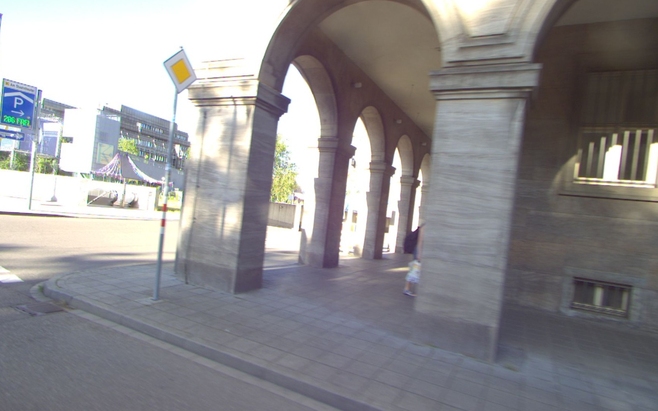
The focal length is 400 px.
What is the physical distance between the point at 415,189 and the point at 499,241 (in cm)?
1246

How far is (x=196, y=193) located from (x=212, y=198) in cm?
31

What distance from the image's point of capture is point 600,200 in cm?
689

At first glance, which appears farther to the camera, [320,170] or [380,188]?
[380,188]

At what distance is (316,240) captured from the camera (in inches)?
383

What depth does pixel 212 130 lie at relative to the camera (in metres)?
6.24

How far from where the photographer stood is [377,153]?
42.5 ft

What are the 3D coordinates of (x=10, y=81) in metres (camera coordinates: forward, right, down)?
(13.40, -10.91, -4.08)

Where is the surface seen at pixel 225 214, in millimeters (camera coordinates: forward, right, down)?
(6042, -1583, 129)

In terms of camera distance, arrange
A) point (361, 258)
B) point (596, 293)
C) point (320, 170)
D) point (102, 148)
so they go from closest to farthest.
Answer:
1. point (596, 293)
2. point (320, 170)
3. point (361, 258)
4. point (102, 148)

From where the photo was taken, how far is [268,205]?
6.43 metres

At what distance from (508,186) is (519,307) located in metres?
3.85

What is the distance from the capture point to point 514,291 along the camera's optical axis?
7327mm

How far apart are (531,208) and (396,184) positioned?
29.7 feet

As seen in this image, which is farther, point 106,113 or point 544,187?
point 106,113

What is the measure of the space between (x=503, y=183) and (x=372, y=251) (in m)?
8.64

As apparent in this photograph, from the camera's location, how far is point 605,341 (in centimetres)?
566

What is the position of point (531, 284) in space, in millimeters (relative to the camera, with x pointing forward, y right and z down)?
(7230, 3648, 1378)

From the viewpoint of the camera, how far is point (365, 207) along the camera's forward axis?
42.8 ft

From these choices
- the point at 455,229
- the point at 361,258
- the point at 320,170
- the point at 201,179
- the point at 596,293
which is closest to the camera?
the point at 455,229

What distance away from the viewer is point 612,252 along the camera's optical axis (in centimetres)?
676

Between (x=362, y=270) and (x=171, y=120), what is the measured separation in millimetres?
6058

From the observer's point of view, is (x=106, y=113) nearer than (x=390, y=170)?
No
